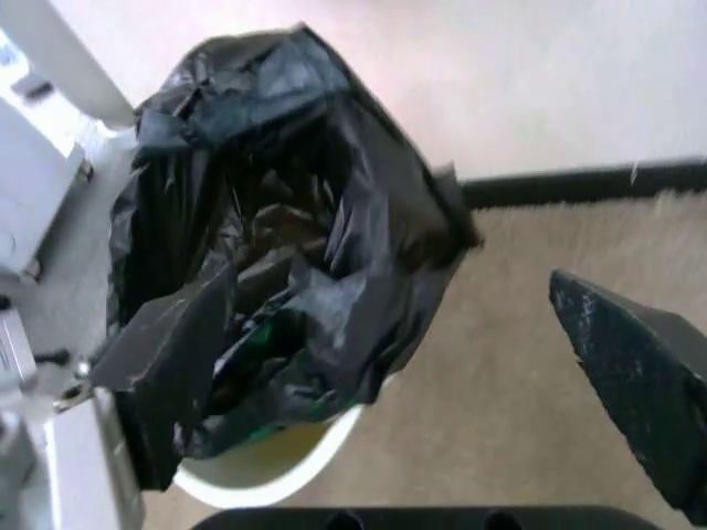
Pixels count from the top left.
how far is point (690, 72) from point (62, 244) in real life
approx. 138.9 cm
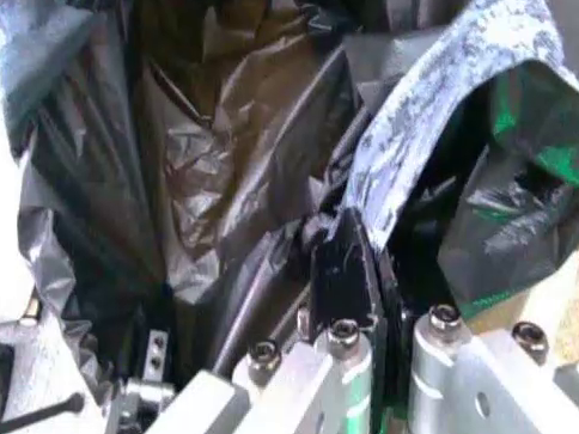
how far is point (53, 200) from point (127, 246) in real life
approx. 4.5 cm
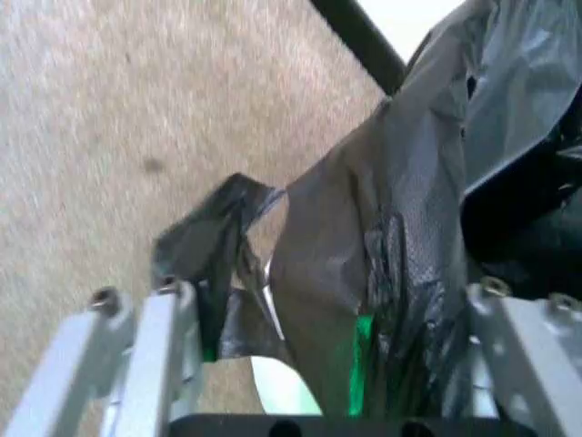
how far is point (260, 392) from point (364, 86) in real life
approx. 39.2 cm
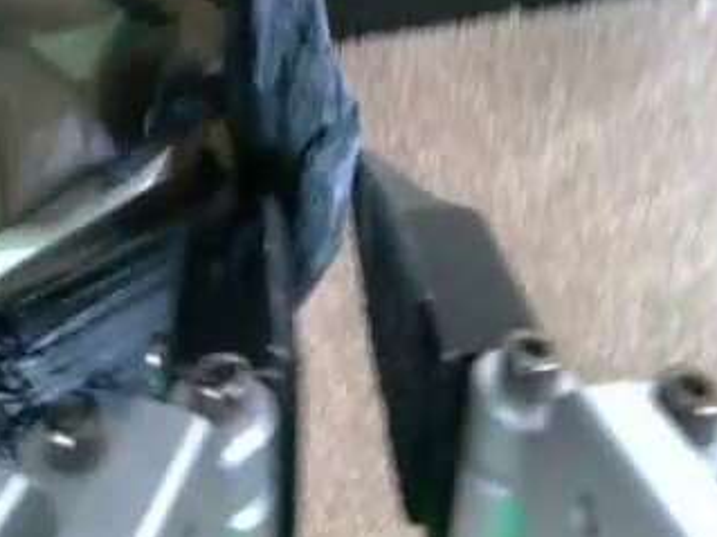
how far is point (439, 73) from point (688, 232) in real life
approx. 18.0 cm
